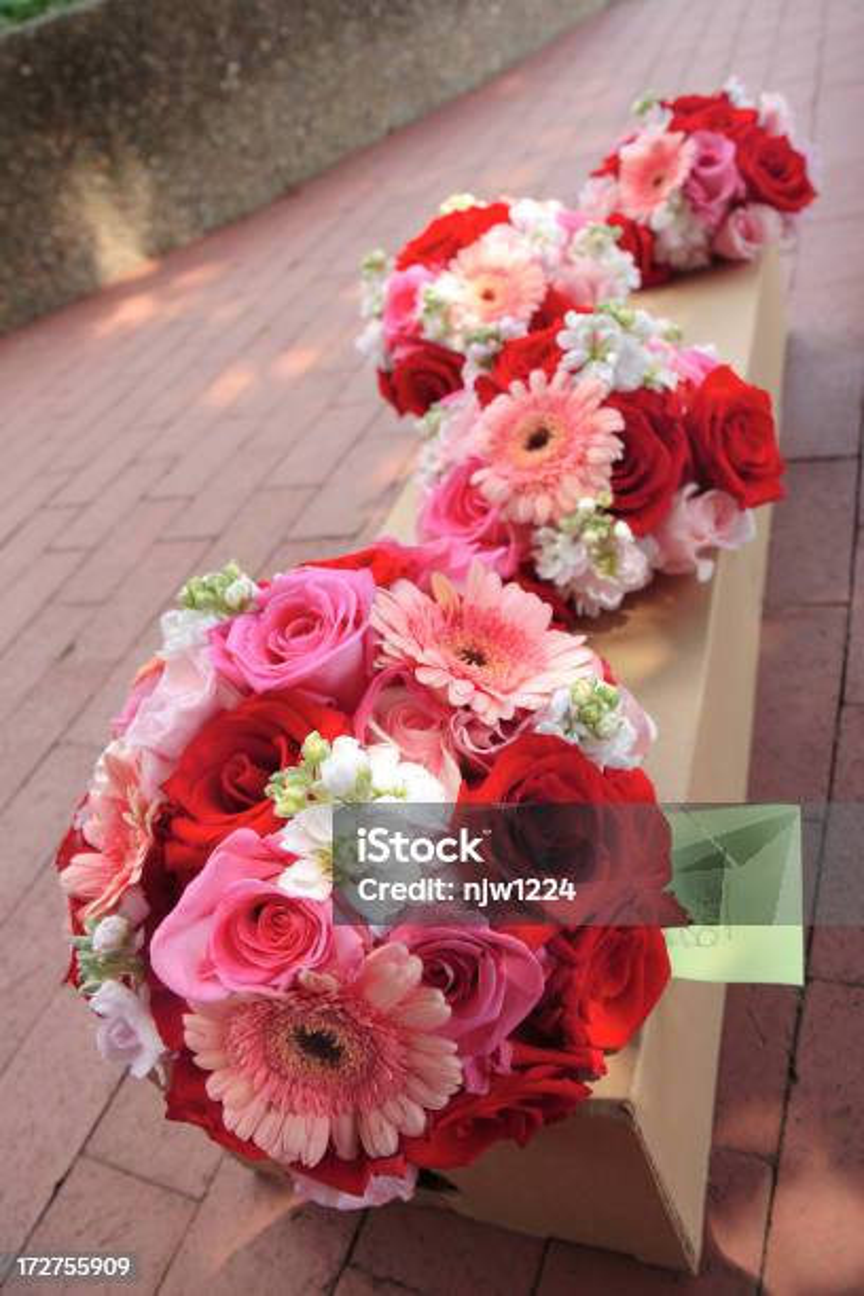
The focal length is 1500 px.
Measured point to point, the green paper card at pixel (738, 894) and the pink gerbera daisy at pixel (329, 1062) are 18.4 centimetres apart.
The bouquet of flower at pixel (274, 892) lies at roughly 54.3 centimetres from the camera.
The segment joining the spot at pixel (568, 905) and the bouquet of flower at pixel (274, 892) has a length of 11.3 centimetres.
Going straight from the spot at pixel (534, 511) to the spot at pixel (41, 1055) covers 44.4 centimetres.
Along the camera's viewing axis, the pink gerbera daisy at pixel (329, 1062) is 54.2 centimetres out.
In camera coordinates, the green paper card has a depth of 61.5 centimetres.
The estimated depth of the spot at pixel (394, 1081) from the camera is 54.2 centimetres.
